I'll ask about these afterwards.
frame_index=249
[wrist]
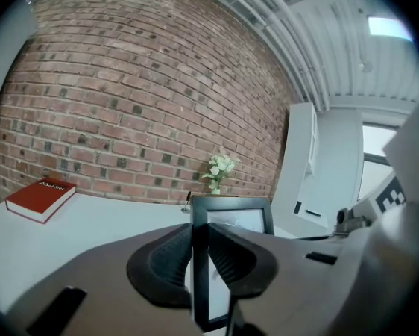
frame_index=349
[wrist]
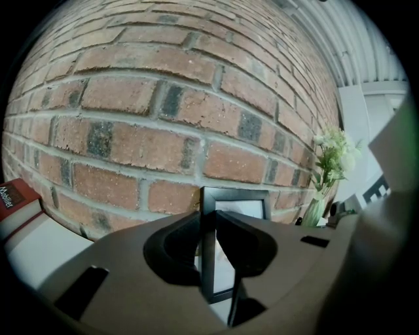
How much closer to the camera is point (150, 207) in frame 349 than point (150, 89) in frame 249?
288 mm.

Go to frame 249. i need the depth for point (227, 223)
Around 119 mm.

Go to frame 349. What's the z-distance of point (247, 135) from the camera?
Around 133 mm.

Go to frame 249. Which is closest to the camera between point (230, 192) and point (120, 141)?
Point (120, 141).

